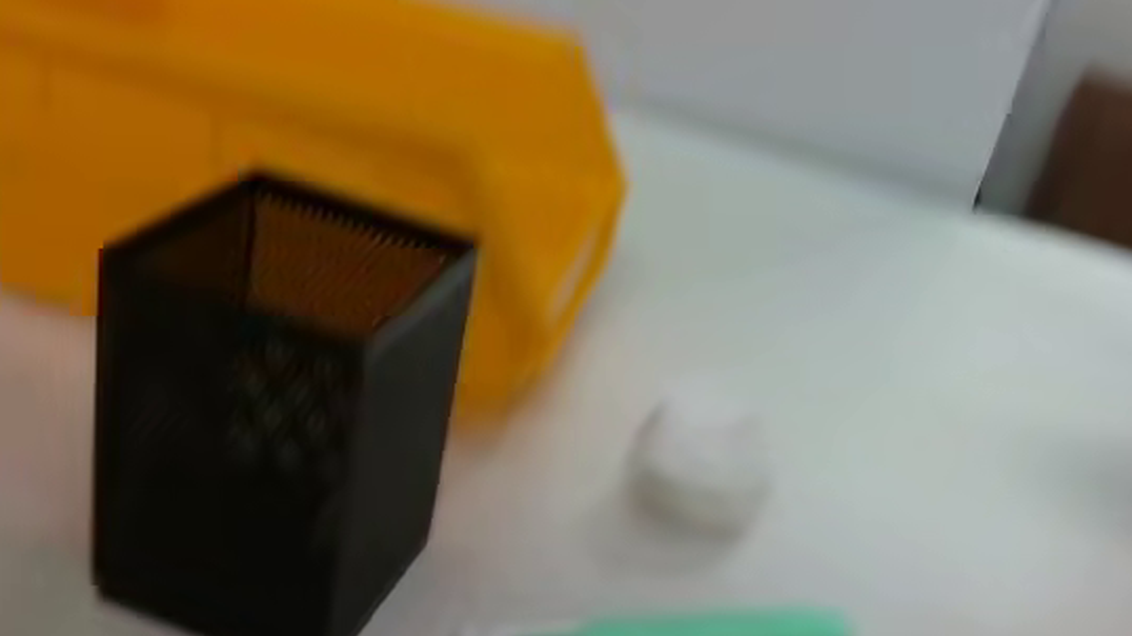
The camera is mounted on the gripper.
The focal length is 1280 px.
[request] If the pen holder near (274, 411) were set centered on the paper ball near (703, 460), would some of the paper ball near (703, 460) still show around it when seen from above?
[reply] No
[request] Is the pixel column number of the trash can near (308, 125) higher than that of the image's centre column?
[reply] No
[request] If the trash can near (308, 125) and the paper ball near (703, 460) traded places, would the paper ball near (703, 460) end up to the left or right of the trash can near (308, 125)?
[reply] Left
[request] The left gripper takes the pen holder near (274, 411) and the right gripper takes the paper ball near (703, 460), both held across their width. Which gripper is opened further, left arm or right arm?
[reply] Left arm
